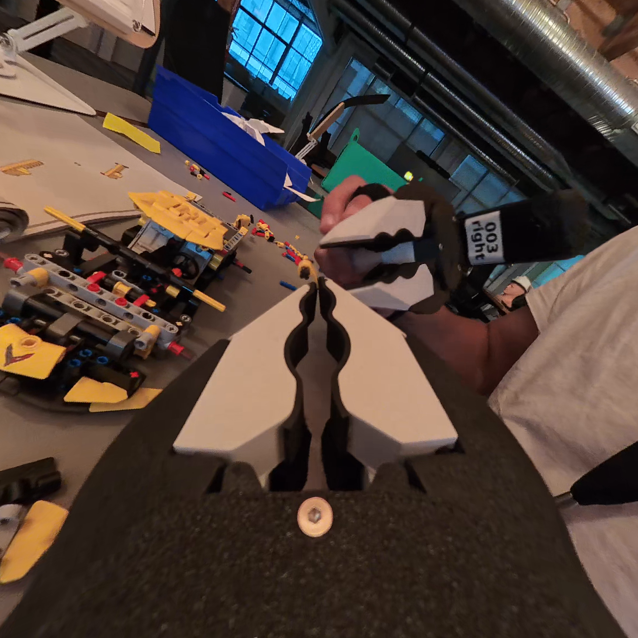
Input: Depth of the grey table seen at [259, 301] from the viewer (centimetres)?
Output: Depth: 32.8 centimetres.
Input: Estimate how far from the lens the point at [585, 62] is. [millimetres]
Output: It's about 2585 millimetres away.
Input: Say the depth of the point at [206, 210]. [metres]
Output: Around 0.316 metres.
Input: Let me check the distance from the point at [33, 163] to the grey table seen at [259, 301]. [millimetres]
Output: About 233 millimetres.
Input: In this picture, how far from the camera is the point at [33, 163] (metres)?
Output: It's roughly 0.264 metres from the lens.
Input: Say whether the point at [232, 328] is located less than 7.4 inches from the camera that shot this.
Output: No
